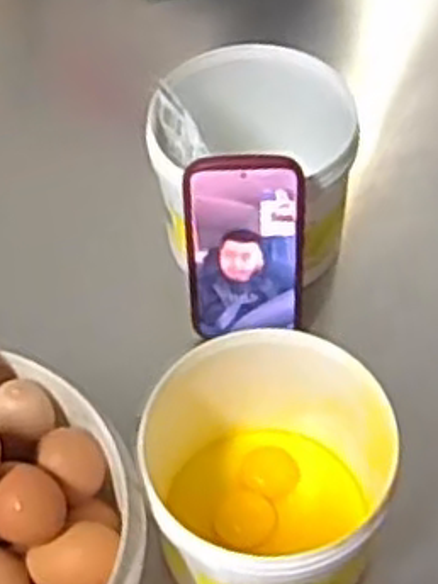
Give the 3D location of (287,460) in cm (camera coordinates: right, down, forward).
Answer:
(4.9, 12.0, 74.0)

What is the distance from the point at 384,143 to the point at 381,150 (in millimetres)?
12

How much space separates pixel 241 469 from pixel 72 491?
16.3 cm

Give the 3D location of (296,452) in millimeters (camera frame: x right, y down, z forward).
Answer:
(56, 115, 751)

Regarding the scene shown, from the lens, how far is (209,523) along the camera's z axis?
0.713 m

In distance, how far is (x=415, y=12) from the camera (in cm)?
105.5

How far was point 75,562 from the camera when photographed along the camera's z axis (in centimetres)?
60.7

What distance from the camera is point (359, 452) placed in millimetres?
709

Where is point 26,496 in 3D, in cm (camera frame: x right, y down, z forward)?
(-10.8, 11.5, 58.9)

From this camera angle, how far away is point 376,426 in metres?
0.653

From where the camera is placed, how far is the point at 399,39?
1.034 m

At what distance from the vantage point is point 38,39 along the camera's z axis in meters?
1.174

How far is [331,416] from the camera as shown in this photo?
2.284ft

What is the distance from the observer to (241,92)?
0.810 meters

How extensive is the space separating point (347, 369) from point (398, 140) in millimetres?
359
